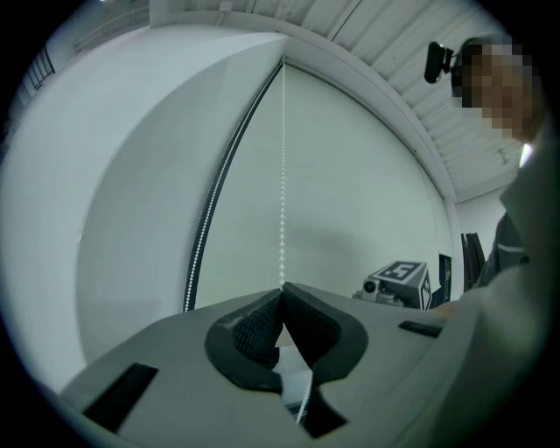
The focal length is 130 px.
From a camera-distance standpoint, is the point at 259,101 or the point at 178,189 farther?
the point at 259,101

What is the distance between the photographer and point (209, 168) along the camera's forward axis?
0.27m

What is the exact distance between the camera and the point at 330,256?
31.9 cm

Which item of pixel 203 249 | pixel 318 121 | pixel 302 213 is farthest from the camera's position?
pixel 318 121

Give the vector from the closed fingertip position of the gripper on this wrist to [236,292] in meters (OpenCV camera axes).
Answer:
(-0.094, 0.085, 0.126)

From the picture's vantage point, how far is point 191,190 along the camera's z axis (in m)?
0.25

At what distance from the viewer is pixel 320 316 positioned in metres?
0.06

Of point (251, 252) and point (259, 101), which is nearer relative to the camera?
point (251, 252)

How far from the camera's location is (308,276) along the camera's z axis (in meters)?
0.29

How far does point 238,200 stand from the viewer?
0.912ft

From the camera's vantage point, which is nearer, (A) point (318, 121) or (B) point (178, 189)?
(B) point (178, 189)

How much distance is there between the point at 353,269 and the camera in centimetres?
33.7

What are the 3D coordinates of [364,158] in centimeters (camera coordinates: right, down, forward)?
(37.1, -28.2, 48.9)

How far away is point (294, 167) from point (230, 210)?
0.678 feet

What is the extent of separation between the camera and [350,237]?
0.35 meters

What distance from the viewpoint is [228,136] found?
30.3 cm

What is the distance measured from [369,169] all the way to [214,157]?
1.915 feet

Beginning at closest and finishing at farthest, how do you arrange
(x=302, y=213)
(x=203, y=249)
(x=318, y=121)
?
(x=203, y=249)
(x=302, y=213)
(x=318, y=121)

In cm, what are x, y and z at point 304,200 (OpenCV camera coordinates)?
(6.1, -5.6, 33.1)

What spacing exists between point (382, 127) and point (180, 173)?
1345 mm

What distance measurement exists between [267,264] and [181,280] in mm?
175

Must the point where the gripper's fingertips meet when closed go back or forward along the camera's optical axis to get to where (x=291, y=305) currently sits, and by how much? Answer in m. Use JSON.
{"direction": "back", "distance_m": 0.023}

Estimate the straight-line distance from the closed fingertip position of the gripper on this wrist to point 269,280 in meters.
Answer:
0.17

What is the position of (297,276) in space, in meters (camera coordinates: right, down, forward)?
(0.038, 0.121, 0.281)

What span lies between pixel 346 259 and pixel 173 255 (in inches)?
16.22

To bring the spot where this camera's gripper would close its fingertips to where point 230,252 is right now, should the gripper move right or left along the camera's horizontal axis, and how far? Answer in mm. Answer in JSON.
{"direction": "left", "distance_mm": 107}

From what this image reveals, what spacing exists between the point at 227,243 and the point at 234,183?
135mm
